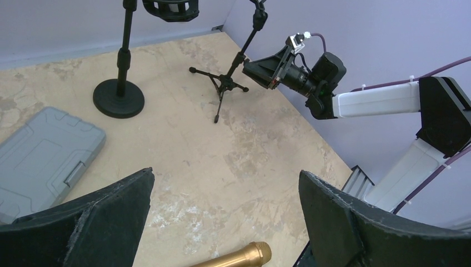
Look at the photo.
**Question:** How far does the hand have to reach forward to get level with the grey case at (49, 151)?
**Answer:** 16 centimetres in the pointing direction.

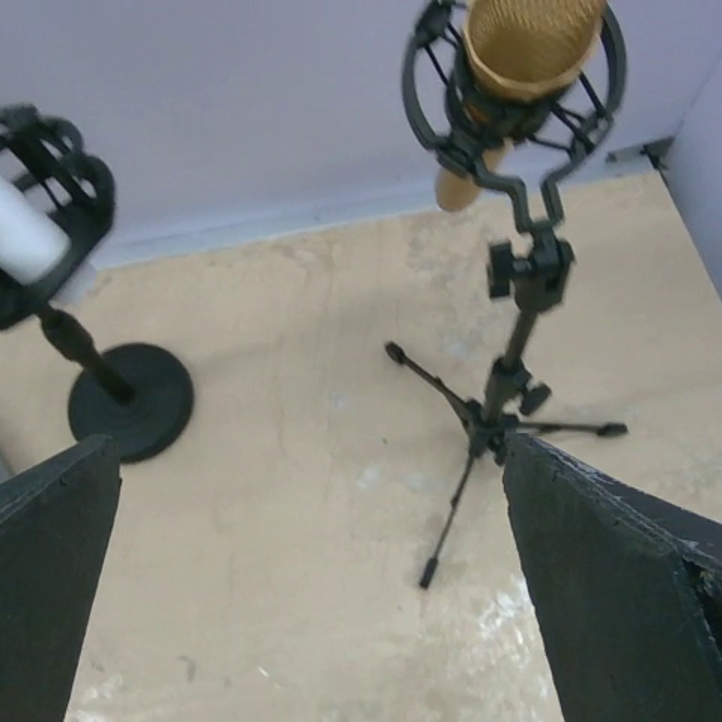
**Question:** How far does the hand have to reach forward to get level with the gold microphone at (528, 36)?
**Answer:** 15 centimetres in the pointing direction.

